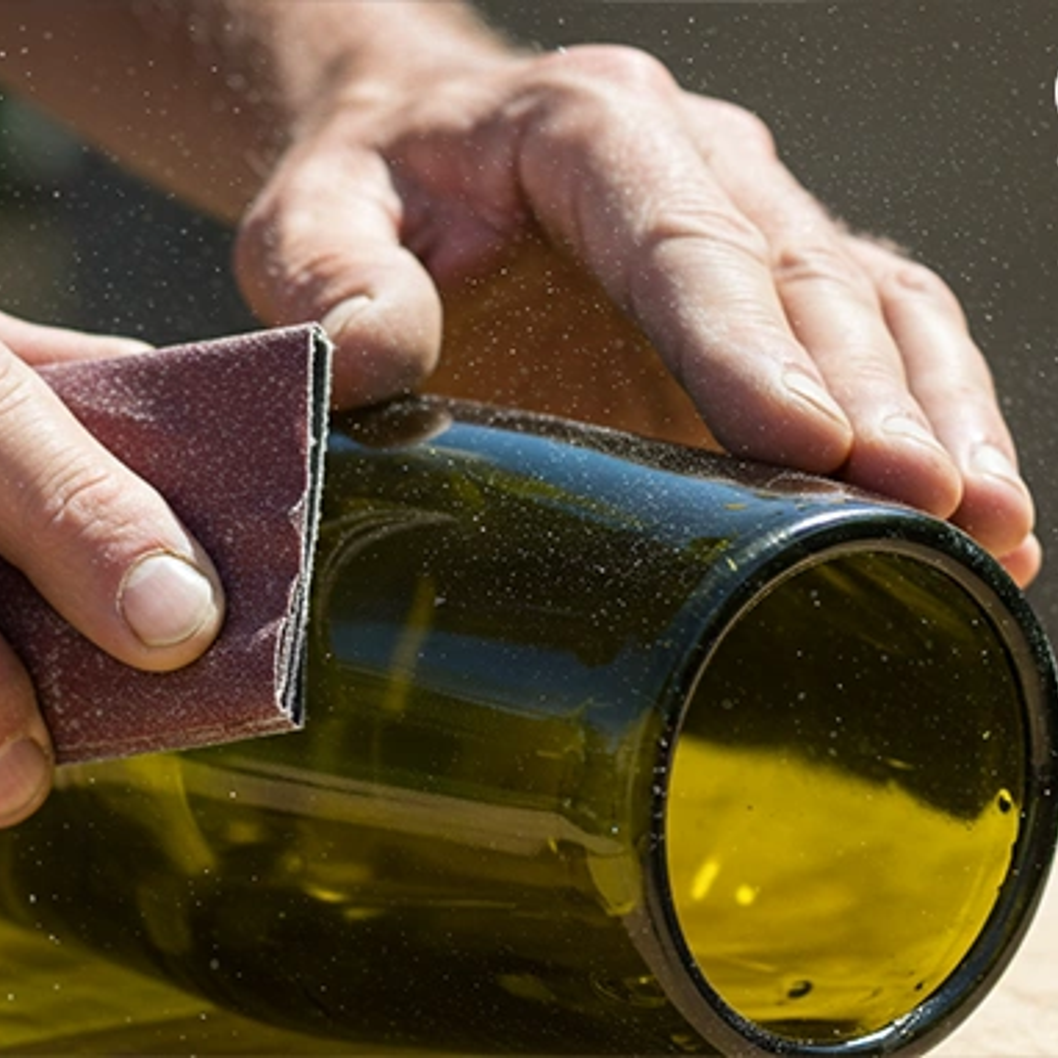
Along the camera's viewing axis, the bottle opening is 47.6 centimeters out.
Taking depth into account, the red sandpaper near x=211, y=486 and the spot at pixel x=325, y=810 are 5.0 centimeters apart.
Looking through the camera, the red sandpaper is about 44.0 centimeters away.
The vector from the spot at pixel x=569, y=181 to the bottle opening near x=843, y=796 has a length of 11.8 centimeters.
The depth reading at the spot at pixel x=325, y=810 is 45.5 centimeters.
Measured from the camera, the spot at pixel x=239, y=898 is 46.9 centimeters away.
